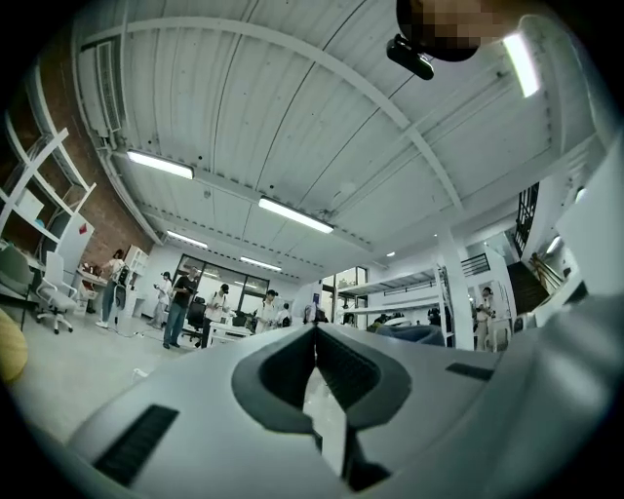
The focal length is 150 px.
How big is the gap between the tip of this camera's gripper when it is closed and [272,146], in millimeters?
2004

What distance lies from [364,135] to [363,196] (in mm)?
896

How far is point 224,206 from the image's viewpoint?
258.0cm

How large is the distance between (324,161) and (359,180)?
1.810 ft

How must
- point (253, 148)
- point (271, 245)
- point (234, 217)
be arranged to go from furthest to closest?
point (271, 245), point (234, 217), point (253, 148)

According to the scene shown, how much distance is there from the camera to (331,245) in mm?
3478

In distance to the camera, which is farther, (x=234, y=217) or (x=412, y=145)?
(x=234, y=217)

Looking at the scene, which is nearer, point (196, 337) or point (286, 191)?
point (286, 191)

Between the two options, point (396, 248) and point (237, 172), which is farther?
point (396, 248)

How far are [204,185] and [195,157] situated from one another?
0.580 m

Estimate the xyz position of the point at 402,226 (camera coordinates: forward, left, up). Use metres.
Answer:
(2.549, -1.723, 0.462)

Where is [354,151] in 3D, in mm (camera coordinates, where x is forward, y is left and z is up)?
(1506, -496, 1168)

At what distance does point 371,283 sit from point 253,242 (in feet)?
9.930

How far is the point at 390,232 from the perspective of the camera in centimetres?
275.5

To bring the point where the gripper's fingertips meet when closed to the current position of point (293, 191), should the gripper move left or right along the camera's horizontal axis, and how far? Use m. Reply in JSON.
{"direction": "left", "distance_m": 0.288}

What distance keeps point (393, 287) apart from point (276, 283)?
13.732 ft

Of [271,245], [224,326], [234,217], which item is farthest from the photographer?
[271,245]

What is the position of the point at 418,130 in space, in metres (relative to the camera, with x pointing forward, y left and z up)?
(1.055, -1.092, 1.239)

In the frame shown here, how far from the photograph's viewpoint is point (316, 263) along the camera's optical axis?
4620mm

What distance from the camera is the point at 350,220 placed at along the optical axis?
8.568 ft

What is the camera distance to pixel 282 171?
6.073 ft

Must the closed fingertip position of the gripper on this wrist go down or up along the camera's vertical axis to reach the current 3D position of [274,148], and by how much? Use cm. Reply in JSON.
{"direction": "up", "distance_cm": 130.4}

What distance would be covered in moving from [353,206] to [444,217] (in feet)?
5.124

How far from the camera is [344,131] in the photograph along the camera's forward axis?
4.303 ft

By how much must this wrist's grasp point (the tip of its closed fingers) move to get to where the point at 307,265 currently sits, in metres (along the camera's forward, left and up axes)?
(4.473, 0.153, -0.418)

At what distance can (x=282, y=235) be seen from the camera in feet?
10.965

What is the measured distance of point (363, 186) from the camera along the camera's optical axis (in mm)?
1933
